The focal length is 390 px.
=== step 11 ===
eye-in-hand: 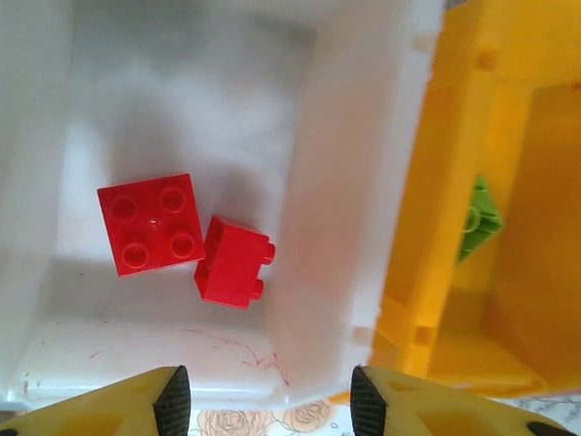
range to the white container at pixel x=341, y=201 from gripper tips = 0.066 m
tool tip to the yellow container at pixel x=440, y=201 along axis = 0.048 m
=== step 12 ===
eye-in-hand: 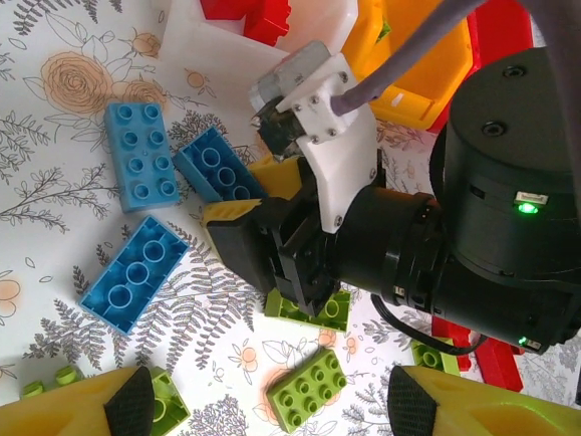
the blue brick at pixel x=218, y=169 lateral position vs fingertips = left: 0.033 m
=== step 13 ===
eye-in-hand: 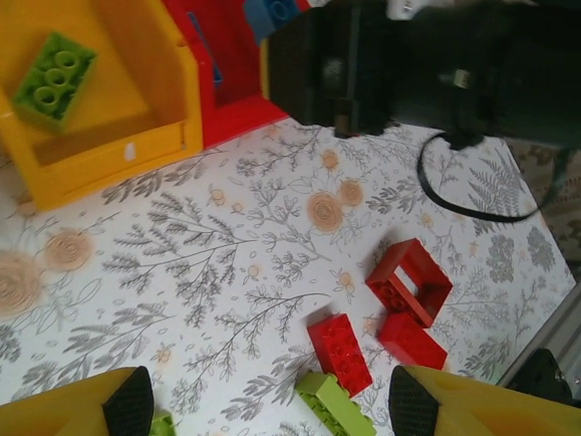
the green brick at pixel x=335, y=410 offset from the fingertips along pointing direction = 0.140 m
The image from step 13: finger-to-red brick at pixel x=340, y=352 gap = 0.242 m
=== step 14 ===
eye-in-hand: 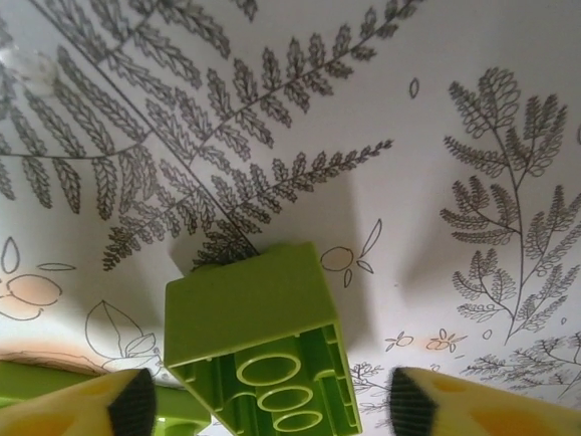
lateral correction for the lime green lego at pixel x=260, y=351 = left: 0.002 m
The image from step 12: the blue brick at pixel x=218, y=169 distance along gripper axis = 0.194 m
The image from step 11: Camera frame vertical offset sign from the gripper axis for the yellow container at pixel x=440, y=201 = up
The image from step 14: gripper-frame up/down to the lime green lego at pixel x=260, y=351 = up: 0.021 m
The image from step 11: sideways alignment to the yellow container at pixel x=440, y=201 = right: 0.054 m
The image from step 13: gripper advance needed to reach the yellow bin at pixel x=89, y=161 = 0.169 m
